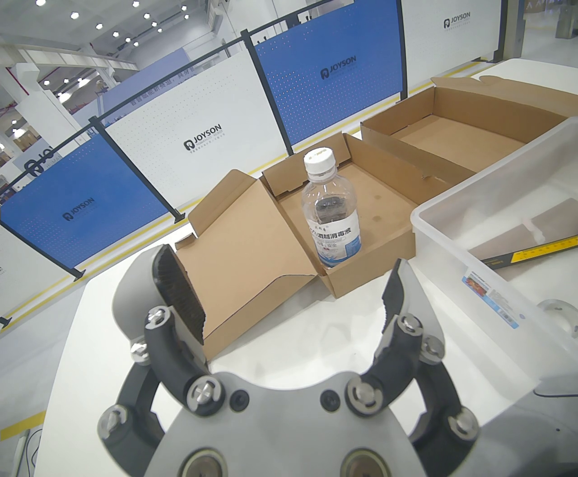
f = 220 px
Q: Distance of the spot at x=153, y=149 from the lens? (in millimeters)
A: Roughly 2058 mm.
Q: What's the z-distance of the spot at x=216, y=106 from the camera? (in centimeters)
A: Around 199.2 cm.
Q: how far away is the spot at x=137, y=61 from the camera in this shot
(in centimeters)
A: Around 280.1 cm.
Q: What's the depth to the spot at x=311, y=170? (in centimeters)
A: Roughly 21.8 cm from the viewpoint.
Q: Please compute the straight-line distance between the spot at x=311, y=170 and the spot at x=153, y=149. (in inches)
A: Looks like 95.3 in.
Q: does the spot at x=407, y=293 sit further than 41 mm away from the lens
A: yes
